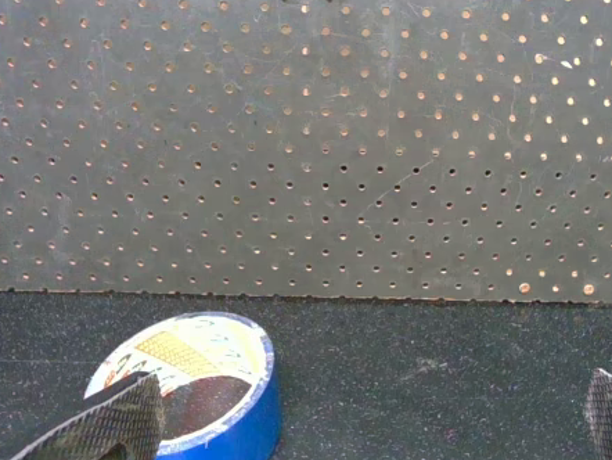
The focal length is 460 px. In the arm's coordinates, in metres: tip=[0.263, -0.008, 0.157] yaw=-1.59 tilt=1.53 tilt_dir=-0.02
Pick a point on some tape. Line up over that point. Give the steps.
Tape: pixel (198, 387)
Where the gripper would land: below the picture
Gap right in the picture ≈ -0.106 m
Gap up in the picture ≈ 0.122 m
Picture right, in the arm's axes = (cos(yaw), sin(yaw)) = (cos(-1.59), sin(-1.59)) = (-0.019, -1.000)
Picture up, in the arm's axes = (-sin(yaw), cos(yaw)) = (1.000, -0.019)
Move = gap right × picture right + gap up × picture up = -0.106 × (-0.019, -1.000) + 0.122 × (1.000, -0.019) = (0.124, 0.104) m
Goal = tip + move = (0.263, -0.008) + (0.124, 0.104) = (0.387, 0.096) m
Length of the move = √(0.124² + 0.104²) = 0.162 m
Lined up already (within 0.02 m)? 0.162 ≥ 0.02, so no
